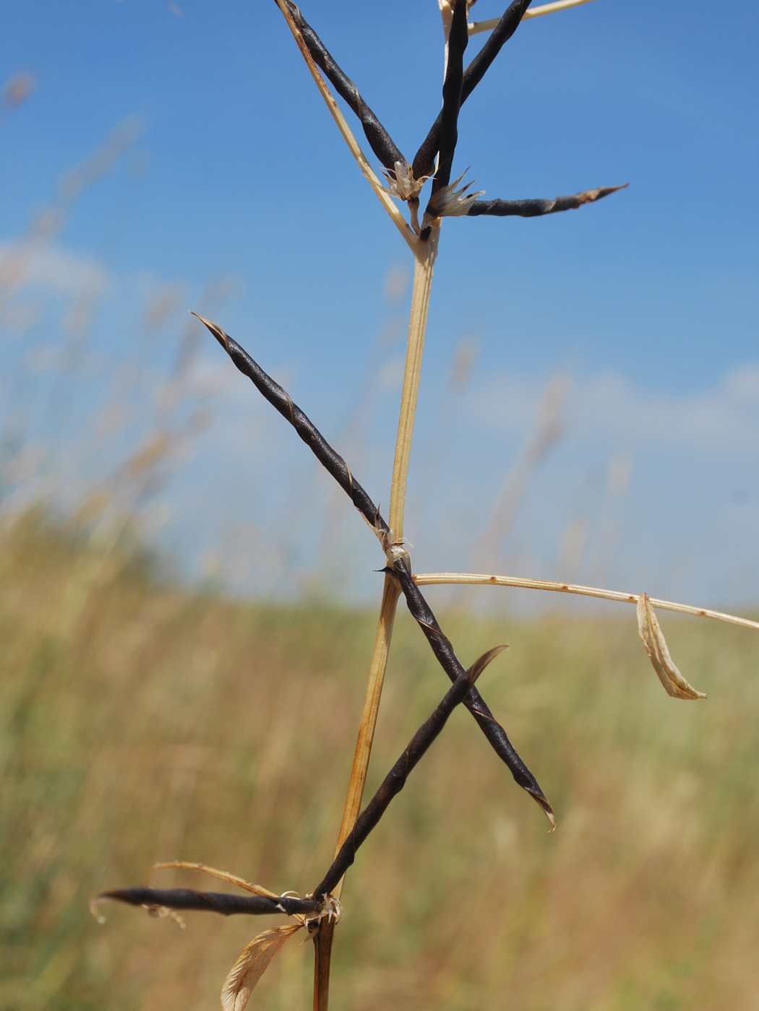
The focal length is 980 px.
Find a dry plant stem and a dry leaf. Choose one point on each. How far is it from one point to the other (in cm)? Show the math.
Dry plant stem: pixel (387, 593), depth ≈ 14.7 cm
Dry leaf: pixel (662, 653), depth ≈ 15.5 cm
Difference in the image plane ≈ 4.5 cm
Depth difference = 15.5 − 14.7 = 0.8 cm
Straight-line distance = √(difference in the image plane² + depth difference²) = √(4.5² + 0.8²) = 4.6 cm
